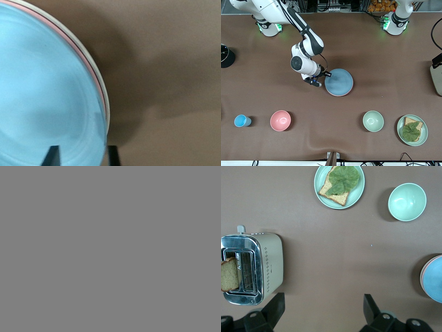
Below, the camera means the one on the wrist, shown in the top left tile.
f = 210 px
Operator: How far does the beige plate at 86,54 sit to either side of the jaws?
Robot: 0.1 inches to the right.
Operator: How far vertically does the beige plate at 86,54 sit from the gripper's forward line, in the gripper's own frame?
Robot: 3.1 inches up in the tool frame.
